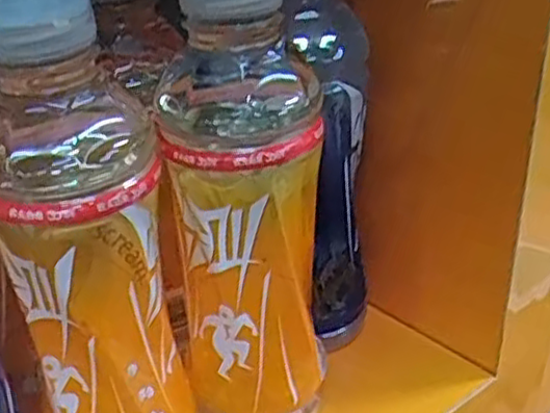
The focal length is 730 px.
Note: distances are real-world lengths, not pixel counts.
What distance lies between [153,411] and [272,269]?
80 millimetres

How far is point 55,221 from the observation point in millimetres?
248

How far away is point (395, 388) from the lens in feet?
1.291

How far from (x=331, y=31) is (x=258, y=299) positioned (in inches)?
4.86

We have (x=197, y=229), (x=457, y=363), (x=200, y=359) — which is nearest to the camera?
(x=197, y=229)

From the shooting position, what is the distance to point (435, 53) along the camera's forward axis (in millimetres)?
414

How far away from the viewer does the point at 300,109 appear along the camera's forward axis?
0.948 feet

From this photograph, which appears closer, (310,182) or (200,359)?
(310,182)

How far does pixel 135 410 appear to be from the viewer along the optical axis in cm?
30.3

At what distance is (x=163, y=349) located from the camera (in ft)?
1.017

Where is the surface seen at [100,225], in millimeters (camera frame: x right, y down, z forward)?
(-62, 7, 256)

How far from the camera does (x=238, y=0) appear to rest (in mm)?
262

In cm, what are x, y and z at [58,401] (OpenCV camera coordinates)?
(-9.0, 8.1, 30.0)

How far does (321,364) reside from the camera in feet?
1.152

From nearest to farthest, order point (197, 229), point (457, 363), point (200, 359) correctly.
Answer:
point (197, 229)
point (200, 359)
point (457, 363)

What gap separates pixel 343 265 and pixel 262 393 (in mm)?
89

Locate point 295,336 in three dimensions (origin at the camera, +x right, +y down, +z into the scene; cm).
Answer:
(0.9, 5.9, 33.4)

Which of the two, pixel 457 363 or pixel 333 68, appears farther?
pixel 457 363

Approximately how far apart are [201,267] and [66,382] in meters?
0.074

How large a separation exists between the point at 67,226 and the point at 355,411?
0.209 m

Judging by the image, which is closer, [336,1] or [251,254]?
[251,254]

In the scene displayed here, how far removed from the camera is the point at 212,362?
33.7cm

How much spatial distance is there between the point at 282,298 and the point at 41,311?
0.103 meters
